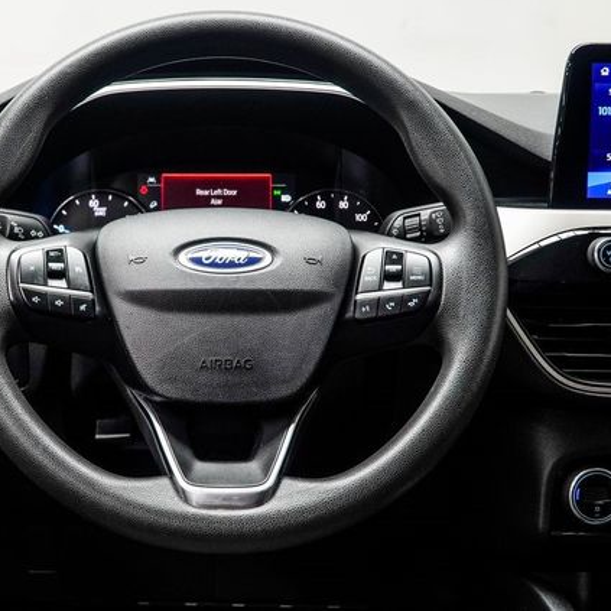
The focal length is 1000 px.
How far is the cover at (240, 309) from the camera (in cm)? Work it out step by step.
Endpoints: (96, 262), (354, 262)
Real span ≈ 17.3 cm
Span in pixels = 354 - 96 = 258 px
Distance from the camera = focal length * real span / span in pixels = 1000 * 17.3 / 258 = 67.1 cm
